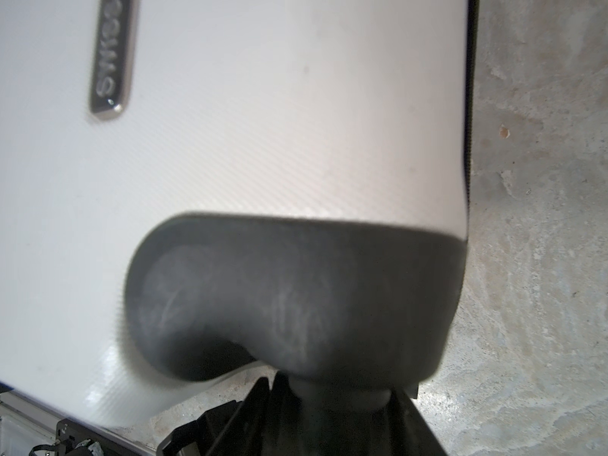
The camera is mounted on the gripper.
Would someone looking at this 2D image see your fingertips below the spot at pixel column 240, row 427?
no
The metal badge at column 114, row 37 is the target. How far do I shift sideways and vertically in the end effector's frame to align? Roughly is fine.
6 centimeters to the left, then 11 centimeters up
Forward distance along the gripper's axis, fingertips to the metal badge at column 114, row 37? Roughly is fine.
4 centimeters
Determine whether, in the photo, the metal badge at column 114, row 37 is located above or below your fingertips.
above
